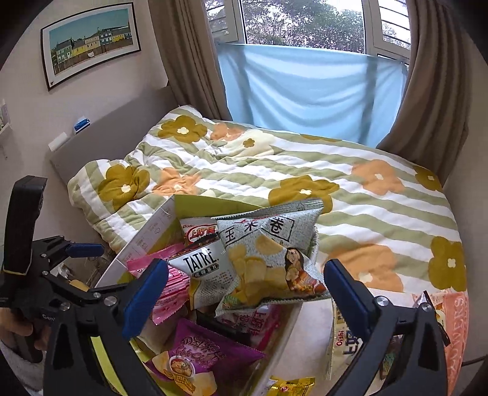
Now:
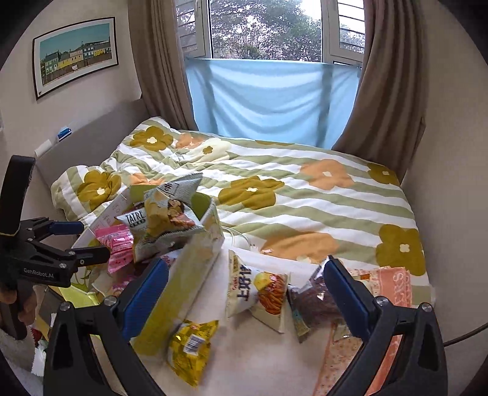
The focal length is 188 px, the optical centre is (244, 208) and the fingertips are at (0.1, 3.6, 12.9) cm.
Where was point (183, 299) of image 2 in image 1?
[273, 358]
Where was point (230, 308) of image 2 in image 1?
[334, 366]
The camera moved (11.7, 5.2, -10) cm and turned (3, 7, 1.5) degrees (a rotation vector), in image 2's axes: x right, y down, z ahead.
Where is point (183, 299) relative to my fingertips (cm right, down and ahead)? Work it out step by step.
Same point in image 1: (273, 358)
Lens distortion: too large to triangulate
Depth ≈ 26.3 cm
Right of the camera ≈ -9.6 cm
Down from the camera ≈ 14.5 cm
From the fingertips = (right, down, depth) - fingertips = (-9.6, 14.5, 26.3) - (0.1, 3.6, 12.9) = (-9.7, 10.9, 13.4) cm
Between the fingers? no
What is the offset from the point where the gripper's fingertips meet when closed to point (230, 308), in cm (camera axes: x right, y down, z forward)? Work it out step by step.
Same point in image 1: (334, 366)
Lens distortion: too large to triangulate
Depth ≈ 25.2 cm
Right of the camera ≈ -2.0 cm
Down from the camera ≈ 14.8 cm
From the fingertips = (right, down, depth) - fingertips = (-2.0, 14.8, 25.2) - (0.1, 3.6, 12.9) = (-2.1, 11.2, 12.3) cm
Between the fingers? no
